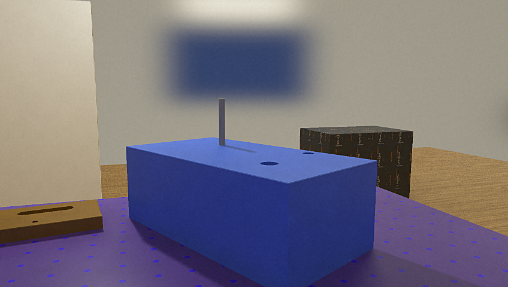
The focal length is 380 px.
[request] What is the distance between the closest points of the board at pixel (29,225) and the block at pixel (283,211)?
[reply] approx. 0.026 m
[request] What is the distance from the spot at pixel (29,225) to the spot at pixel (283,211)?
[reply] approx. 0.231 m
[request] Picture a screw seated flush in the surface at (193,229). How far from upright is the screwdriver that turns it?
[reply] approx. 90°
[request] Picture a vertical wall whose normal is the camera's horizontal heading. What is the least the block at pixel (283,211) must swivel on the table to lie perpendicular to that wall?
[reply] approx. 44°
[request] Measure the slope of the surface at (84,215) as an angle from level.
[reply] approx. 1°
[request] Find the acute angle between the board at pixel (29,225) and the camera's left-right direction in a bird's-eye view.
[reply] approx. 27°
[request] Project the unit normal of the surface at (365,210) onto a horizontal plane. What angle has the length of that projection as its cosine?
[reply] approx. 0°
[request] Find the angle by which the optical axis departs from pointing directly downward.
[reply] approx. 82°
